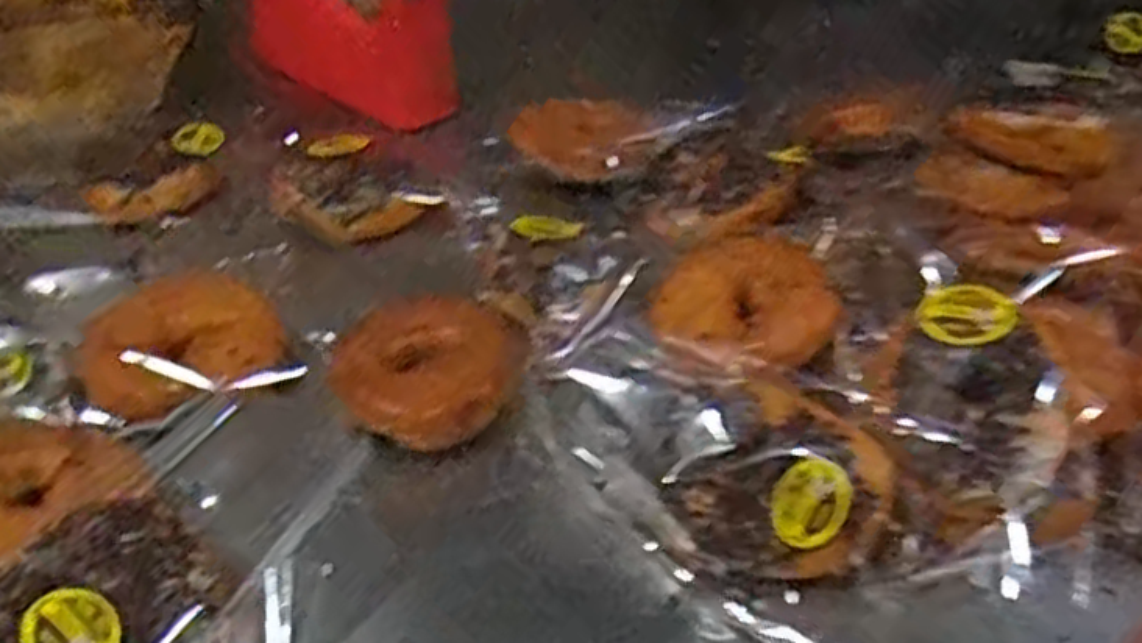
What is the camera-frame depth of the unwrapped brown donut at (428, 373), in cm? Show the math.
Opposite edges: (327, 373), (522, 373)
Real span across the view ≈ 10.5 cm
Span in pixels = 522 − 327 = 195 px
Focal length ≈ 1090 px
Depth = focal length × real span ÷ span in pixels = 1090 × 10.5 ÷ 195 = 58.7 cm
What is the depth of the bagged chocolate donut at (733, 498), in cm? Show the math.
Opposite edges: (699, 470), (863, 564)
Real span across the view ≈ 8.9 cm
Span in pixels = √((863 − 699)² + (564 − 470)²) = 189 px
Depth = focal length × real span ÷ span in pixels = 1090 × 8.9 ÷ 189 = 51.3 cm
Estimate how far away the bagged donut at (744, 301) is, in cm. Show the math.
Opposite edges: (649, 307), (841, 307)
Real span across the view ≈ 10.2 cm
Span in pixels = 841 − 649 = 192 px
Depth = focal length × real span ÷ span in pixels = 1090 × 10.2 ÷ 192 = 57.9 cm
